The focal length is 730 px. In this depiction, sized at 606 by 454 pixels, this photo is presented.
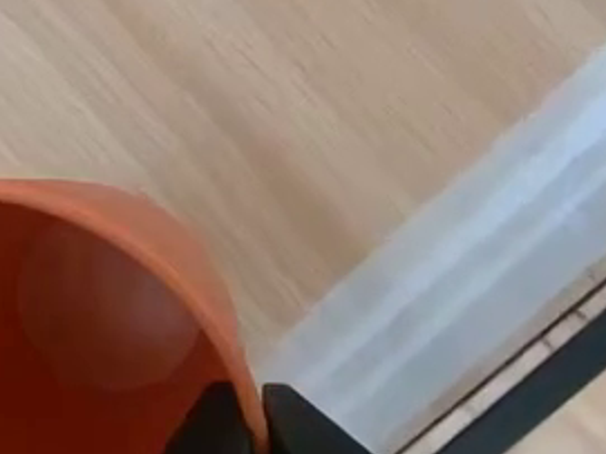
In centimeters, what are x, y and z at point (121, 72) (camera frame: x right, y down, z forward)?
(-5.3, -4.4, 20.8)

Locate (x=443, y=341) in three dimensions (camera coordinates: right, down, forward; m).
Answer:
(0.040, 0.033, 0.214)

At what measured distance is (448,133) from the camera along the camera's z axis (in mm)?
212

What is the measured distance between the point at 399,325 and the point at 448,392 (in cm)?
2.4

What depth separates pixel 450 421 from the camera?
211mm

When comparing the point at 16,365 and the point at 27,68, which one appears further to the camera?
the point at 27,68

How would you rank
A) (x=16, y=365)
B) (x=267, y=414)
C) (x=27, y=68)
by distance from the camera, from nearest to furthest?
(x=267, y=414), (x=16, y=365), (x=27, y=68)

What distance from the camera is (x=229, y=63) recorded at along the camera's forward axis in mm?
209

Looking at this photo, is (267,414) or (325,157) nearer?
(267,414)

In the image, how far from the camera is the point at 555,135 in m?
0.21

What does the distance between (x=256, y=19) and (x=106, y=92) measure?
0.05m

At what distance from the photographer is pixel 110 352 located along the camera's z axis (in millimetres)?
178

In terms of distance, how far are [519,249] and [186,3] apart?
11.6 centimetres

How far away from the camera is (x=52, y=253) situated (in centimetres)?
17.4

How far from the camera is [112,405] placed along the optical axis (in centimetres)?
17.2

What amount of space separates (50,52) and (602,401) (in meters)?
0.30

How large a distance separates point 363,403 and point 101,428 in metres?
0.08

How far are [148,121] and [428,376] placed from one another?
0.11m

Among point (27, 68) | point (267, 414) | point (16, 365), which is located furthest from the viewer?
point (27, 68)

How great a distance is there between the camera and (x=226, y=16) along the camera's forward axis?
0.686 ft

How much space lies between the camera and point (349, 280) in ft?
0.70

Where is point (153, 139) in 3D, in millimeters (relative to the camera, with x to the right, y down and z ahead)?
(-44, -25, 209)
